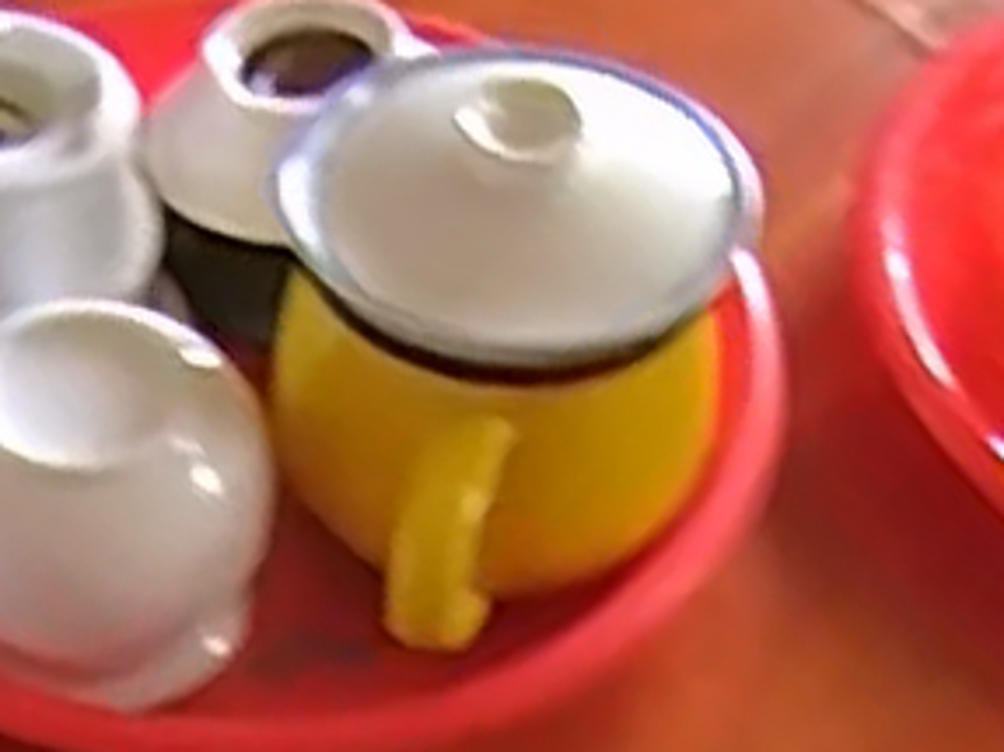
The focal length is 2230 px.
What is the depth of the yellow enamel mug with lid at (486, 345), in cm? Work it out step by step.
Endpoints: (460, 48), (460, 650)
True span ≈ 12.7 cm
Apparent span = 650 − 48 = 602 px
Depth = focal length × true span ÷ apparent span = 2230 × 12.7 ÷ 602 = 47.0 cm
